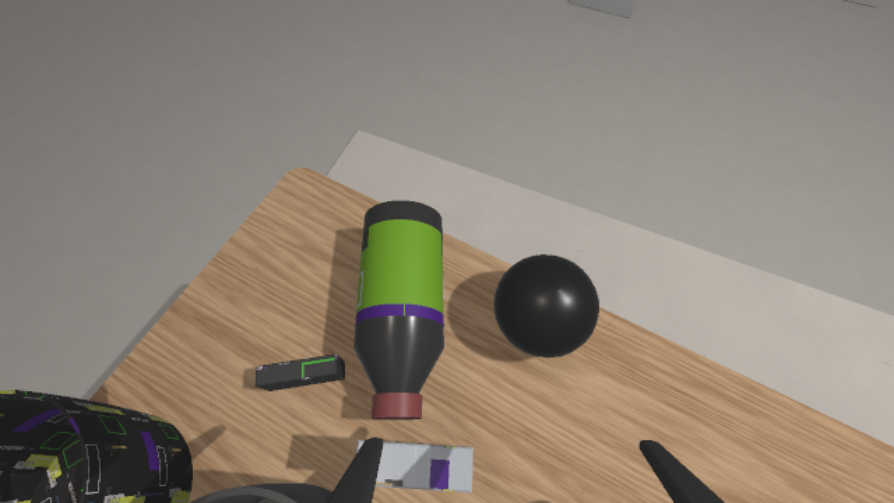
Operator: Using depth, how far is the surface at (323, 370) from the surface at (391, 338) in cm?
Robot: 5.8cm.
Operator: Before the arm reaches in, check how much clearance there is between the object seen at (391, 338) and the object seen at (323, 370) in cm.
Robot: 1.3cm.
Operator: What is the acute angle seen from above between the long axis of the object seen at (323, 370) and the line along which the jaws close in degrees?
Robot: 9°.
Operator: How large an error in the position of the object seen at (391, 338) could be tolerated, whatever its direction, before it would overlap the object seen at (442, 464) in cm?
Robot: 1.2cm.
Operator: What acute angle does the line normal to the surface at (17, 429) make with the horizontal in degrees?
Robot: 3°.
